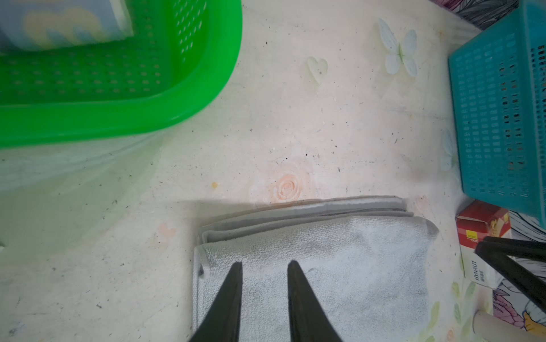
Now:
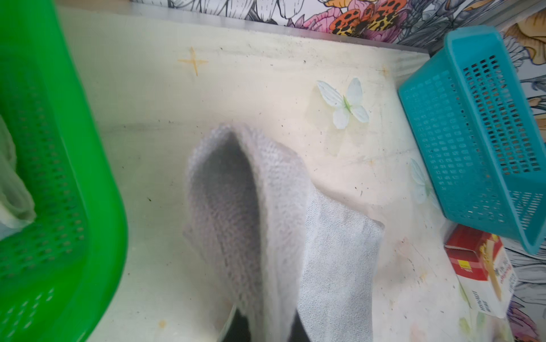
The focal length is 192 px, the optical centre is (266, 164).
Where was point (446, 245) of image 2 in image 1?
[458, 216]
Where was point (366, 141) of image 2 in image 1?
[410, 94]
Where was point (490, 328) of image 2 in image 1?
[475, 301]
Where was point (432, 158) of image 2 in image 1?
[467, 130]
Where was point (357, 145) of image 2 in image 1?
[402, 95]
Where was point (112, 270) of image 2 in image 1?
[229, 59]
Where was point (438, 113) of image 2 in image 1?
[489, 81]
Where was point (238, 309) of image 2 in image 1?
on the gripper
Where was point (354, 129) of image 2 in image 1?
[402, 79]
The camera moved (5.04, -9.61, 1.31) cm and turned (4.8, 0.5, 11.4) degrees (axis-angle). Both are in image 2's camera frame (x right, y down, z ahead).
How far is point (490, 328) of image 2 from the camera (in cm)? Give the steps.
Same point in image 1: (475, 301)
Lens distortion: small, but non-square pixels can throw off triangulation
Depth by eye: about 39.6 cm
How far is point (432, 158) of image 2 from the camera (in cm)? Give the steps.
Same point in image 1: (467, 130)
Lens distortion: small
Corrected for the turn = (467, 130) rotated by (-4.8, -0.5, -11.4) degrees = (451, 109)
Parallax in y = 109 - 158 = -49 px
Pixels from centre = 109 - 164 = -55 px
Depth = (focal length * move down - pixels from centre * move ahead) / parallax = (192 * (-9.61) - (-55) * 1.31) / (-49) = (-1845.12 - (-72.05)) / (-49) = -1773.07 / (-49) = 36.2 cm
